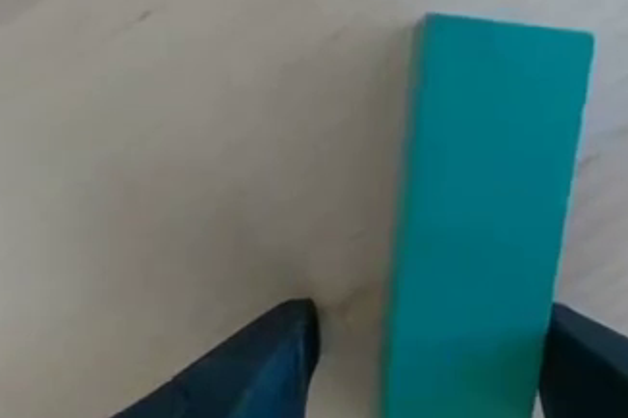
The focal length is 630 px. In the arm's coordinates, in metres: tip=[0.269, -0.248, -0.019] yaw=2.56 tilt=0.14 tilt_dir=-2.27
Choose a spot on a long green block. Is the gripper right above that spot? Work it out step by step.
Long green block: pixel (482, 239)
Spot straight below the gripper: (429, 322)
Gap right in the picture ≈ 0.005 m
Gap up in the picture ≈ 0.019 m
Picture right, in the arm's axes = (cos(yaw), sin(yaw)) = (cos(2.56), sin(2.56)) = (-0.836, 0.549)
Picture up, in the arm's axes = (-sin(yaw), cos(yaw)) = (-0.549, -0.836)
Move = gap right * picture right + gap up * picture up = 0.005 * (-0.836, 0.549) + 0.019 * (-0.549, -0.836) = (-0.015, -0.013) m
Goal = tip + move = (0.269, -0.248) + (-0.015, -0.013) = (0.254, -0.261) m
Distance to move = sqrt((-0.015)^2 + (-0.013)^2) = 0.01985 m
Lined up (within 0.02 m)? 0.01985 < 0.02, so yes
